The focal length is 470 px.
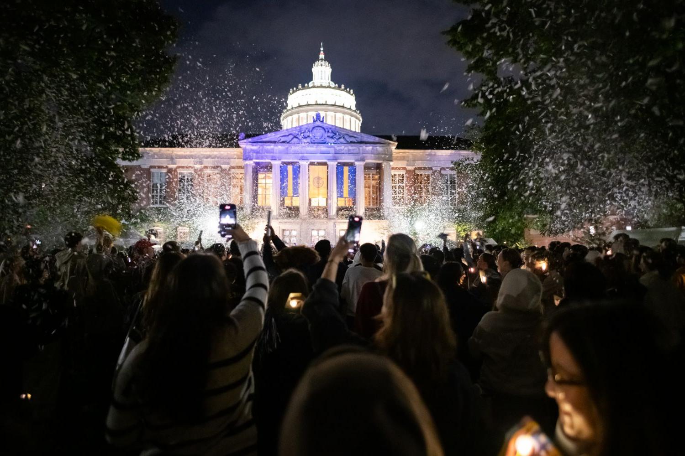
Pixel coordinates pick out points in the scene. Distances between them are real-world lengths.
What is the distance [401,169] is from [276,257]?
44792 millimetres

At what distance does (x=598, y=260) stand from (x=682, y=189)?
19.8 ft

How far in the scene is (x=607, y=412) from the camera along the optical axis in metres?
1.20

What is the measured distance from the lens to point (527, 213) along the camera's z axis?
20.0 metres

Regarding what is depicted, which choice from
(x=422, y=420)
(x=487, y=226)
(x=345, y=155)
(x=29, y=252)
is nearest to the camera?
(x=422, y=420)

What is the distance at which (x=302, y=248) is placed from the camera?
17.8 ft

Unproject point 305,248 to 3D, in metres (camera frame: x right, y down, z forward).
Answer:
(-0.43, 0.24, 5.45)

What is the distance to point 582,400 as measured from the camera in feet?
4.14

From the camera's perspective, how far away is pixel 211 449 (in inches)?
82.1

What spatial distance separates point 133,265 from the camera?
11.4 m

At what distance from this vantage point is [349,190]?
159 feet

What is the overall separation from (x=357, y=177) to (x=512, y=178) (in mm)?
28913

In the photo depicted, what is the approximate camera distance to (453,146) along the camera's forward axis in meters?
50.5

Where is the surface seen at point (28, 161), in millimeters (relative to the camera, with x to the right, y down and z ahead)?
(-8270, -1765, 12367)

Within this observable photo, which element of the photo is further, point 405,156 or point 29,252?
point 405,156

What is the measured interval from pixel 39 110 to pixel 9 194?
2.34 meters

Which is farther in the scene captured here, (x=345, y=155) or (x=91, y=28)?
(x=345, y=155)

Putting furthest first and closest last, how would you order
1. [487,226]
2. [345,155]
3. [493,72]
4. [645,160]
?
[345,155] → [487,226] → [493,72] → [645,160]

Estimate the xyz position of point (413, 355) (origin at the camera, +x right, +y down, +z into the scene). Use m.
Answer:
(0.30, 0.53, 1.96)

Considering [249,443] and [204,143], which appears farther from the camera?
[204,143]

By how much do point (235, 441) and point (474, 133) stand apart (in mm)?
34499

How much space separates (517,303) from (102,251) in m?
6.05

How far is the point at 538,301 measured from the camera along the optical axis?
3350 mm
